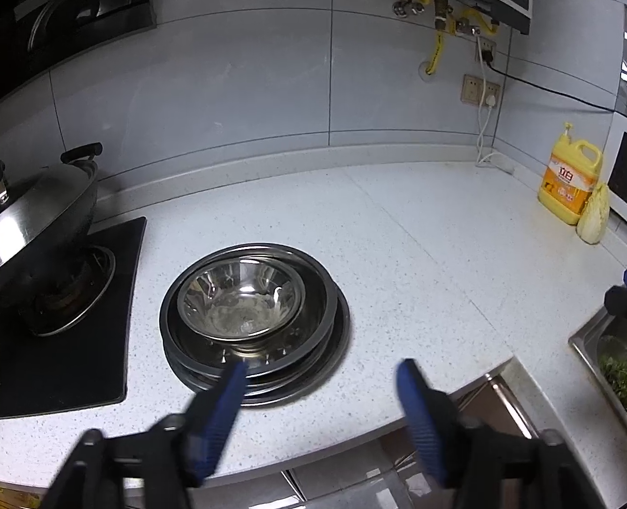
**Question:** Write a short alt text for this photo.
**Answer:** Robot gripper facing stacked metal bowls in a kitchen

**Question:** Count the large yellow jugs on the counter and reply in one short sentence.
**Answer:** There is one large yellow jug on the counter.

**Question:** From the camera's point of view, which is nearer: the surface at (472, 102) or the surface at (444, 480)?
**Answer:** The surface at (444, 480)

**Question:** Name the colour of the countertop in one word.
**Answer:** White

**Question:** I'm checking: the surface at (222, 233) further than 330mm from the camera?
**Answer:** Yes

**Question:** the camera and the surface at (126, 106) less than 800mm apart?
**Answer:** Yes

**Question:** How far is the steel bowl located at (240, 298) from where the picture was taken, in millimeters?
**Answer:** About 333mm

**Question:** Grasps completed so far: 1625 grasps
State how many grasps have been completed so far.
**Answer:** 1625 grasps

